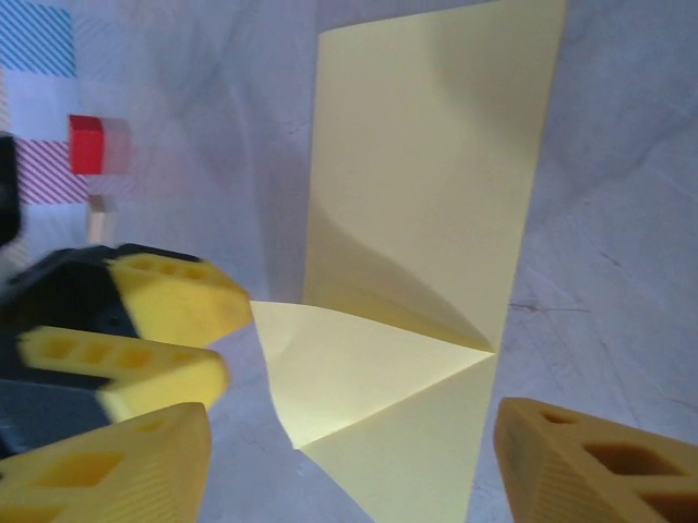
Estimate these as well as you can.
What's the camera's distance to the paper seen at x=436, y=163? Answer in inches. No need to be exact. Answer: I'd say 5 in.
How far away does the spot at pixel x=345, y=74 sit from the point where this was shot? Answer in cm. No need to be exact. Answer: Roughly 16 cm.
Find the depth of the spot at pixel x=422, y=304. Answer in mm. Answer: Looks like 145 mm.
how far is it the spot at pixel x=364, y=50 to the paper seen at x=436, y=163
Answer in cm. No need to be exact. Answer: 5 cm
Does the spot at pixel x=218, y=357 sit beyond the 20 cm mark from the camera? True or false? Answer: False.
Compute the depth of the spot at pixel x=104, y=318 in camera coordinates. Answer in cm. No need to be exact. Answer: Roughly 20 cm.
